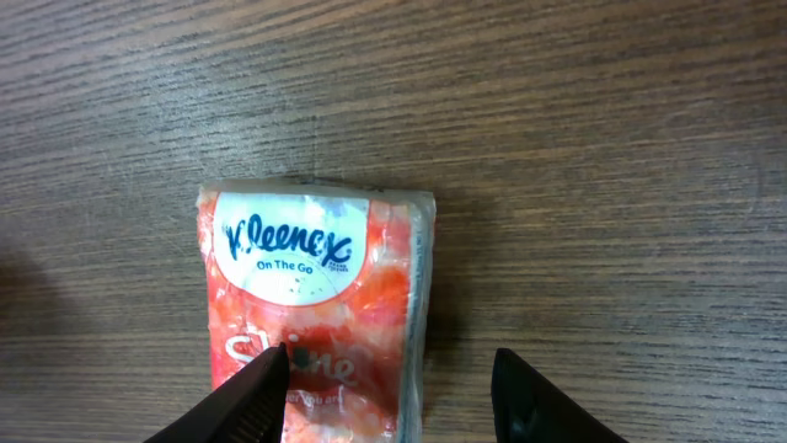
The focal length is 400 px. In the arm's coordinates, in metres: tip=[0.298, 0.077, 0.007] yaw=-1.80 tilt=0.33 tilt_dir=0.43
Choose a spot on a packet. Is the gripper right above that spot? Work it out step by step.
Packet: pixel (315, 250)
Going straight down, the gripper lands at: (388, 367)
Offset right in the image ≈ -0.014 m
Offset up in the image ≈ 0.030 m
Image right, in the arm's axes = (cos(yaw), sin(yaw)) = (cos(-1.80), sin(-1.80)) = (-0.227, -0.974)
Image up, in the arm's axes = (-sin(yaw), cos(yaw)) = (0.974, -0.227)
Move = offset right * image right + offset up * image up = -0.014 * (-0.227, -0.974) + 0.030 * (0.974, -0.227) = (0.032, 0.007) m
New position = tip + move = (0.298, 0.077) + (0.032, 0.007) = (0.330, 0.084) m
Length of the move = sqrt(0.032^2 + 0.007^2) = 0.033 m
Lined up (within 0.02 m)? 0.033 >= 0.02, so no
